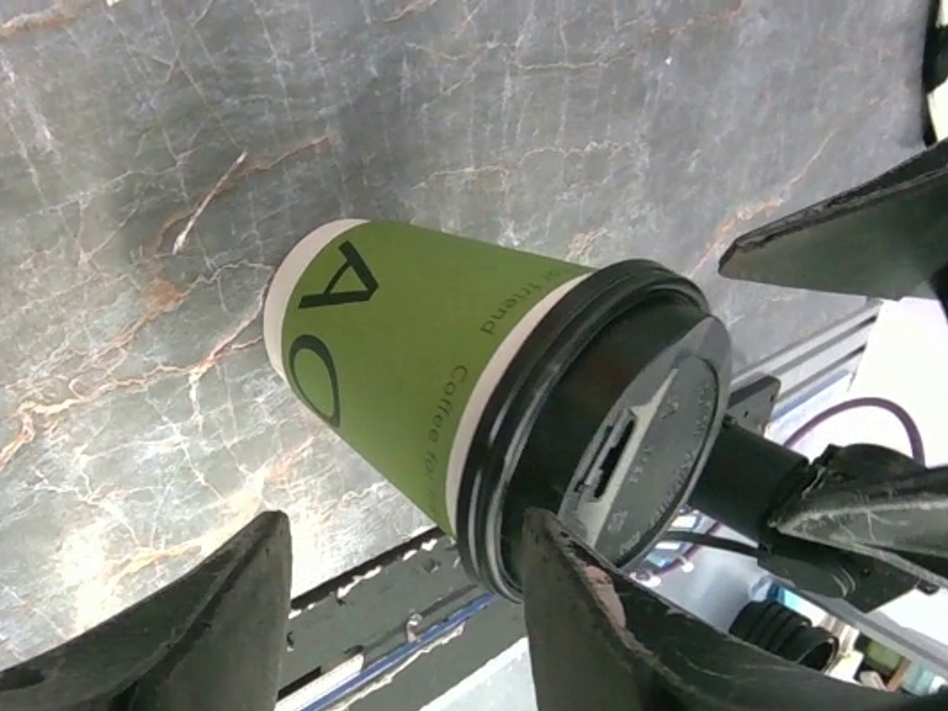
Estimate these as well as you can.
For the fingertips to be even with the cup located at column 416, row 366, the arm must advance 5 cm.
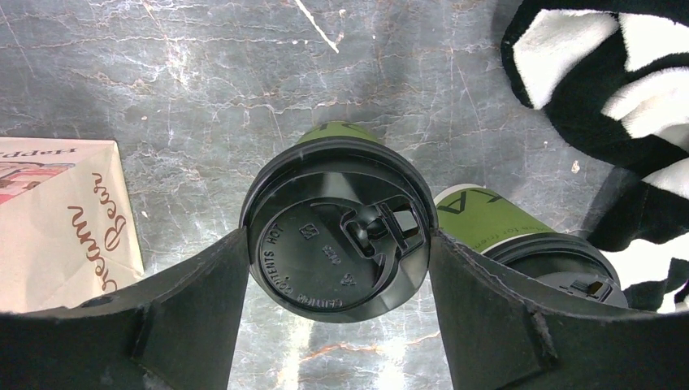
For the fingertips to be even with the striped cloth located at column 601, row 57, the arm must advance 11 cm.
